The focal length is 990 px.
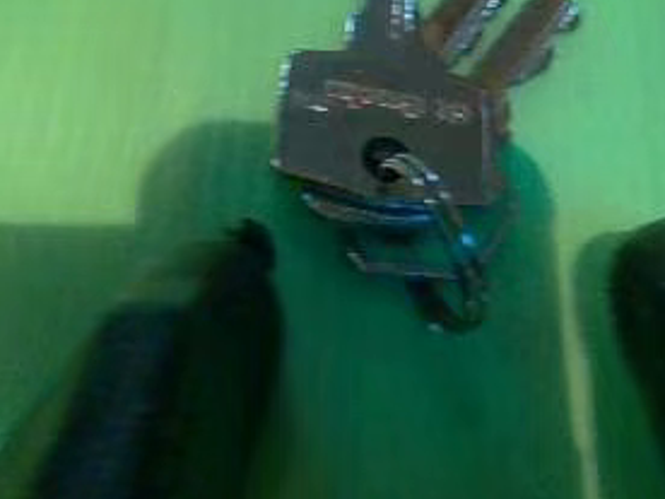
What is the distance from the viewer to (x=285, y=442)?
0.103 meters

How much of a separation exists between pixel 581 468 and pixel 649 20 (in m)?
0.063

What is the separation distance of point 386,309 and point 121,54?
0.045 metres

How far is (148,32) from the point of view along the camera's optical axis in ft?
0.391

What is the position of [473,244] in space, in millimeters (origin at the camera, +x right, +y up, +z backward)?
(16, 1, -109)

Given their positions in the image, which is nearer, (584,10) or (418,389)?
(418,389)

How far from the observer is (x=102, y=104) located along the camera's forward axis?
0.377 ft

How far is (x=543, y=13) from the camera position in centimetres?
12.4

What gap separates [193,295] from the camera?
8.9 centimetres

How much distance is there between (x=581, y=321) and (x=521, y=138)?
0.079 feet

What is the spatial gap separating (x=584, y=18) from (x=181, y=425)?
84mm

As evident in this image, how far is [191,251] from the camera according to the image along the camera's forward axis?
10.4cm

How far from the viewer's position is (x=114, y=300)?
107mm

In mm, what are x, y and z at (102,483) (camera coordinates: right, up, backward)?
(-15, -15, -67)

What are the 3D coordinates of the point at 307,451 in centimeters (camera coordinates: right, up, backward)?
(-0.2, -2.1, -10.3)

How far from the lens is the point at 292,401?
104 mm

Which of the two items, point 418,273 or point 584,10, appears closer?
point 418,273

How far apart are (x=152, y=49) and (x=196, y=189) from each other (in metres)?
0.020

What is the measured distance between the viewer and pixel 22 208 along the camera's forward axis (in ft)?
0.358

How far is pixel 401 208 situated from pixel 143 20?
4.1 centimetres
